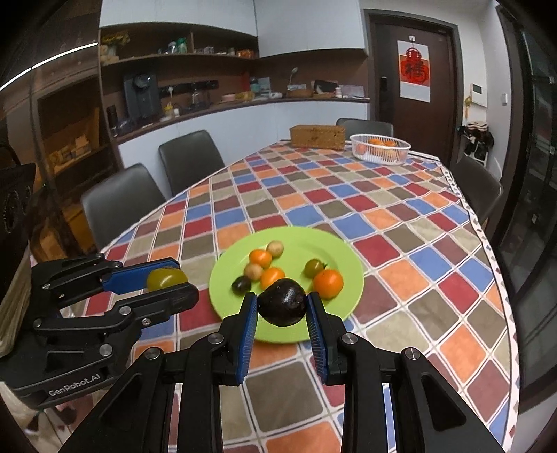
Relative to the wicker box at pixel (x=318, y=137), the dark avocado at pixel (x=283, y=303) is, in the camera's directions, 6.4 in to the left, 19.8 in down and 30.5 in back.
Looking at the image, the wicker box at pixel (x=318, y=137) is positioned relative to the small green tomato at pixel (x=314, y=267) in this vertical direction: up.
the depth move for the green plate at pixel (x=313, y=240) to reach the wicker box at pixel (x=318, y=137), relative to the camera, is farther
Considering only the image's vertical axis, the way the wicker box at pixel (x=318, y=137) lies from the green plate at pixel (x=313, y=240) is up.
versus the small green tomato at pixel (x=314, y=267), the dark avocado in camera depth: closer
